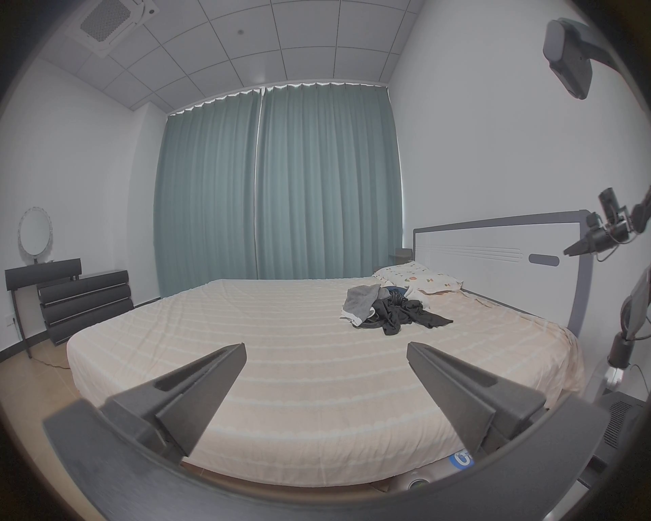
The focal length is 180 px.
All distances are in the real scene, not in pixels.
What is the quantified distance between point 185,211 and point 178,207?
0.159 m

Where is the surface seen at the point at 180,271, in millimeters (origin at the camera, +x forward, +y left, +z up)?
(1970, 1956, -158)

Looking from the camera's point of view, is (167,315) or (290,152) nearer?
(167,315)

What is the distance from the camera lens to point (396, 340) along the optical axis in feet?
1.808

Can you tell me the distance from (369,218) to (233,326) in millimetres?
1734

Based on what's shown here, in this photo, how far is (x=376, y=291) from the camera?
0.742 metres

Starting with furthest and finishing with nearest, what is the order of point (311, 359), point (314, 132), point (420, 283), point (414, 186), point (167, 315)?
point (314, 132), point (414, 186), point (420, 283), point (167, 315), point (311, 359)

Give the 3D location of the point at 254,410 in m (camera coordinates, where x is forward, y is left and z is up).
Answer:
(0.283, 0.147, -0.314)

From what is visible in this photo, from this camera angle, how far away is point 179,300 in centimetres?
93.8

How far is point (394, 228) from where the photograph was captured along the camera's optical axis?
1969mm

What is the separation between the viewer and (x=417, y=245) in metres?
1.559

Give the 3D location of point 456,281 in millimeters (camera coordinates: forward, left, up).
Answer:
(997, -874, -138)

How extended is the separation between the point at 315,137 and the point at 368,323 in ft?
6.792

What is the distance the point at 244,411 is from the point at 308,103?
2.737m

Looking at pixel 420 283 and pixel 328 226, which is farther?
pixel 328 226

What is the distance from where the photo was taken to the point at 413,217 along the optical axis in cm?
168.1

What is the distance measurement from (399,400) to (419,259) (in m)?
1.469

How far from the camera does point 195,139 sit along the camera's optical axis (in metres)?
1.767

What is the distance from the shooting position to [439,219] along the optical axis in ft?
4.014

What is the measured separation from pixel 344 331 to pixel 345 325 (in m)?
0.055

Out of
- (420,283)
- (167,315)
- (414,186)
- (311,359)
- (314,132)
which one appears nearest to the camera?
(311,359)

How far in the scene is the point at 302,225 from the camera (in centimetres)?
193.1
